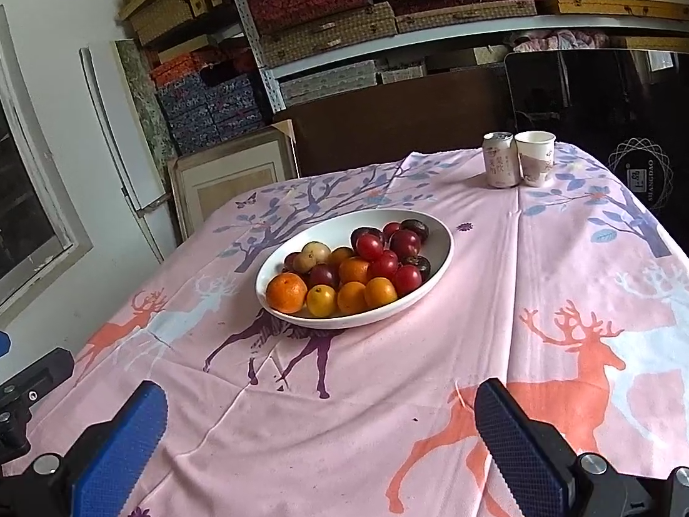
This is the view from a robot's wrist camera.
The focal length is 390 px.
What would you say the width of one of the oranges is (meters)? 0.044
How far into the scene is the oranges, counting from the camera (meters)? 0.428
